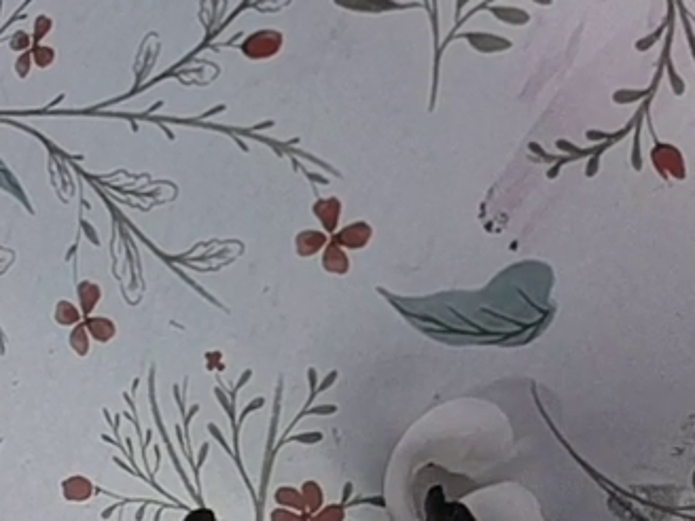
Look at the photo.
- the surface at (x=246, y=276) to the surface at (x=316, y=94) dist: 3.5 centimetres.
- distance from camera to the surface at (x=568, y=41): 11.3 centimetres.
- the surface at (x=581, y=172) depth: 11.2 centimetres.
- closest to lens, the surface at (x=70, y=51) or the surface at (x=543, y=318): The surface at (x=543, y=318).
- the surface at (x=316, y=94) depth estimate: 12.5 centimetres.
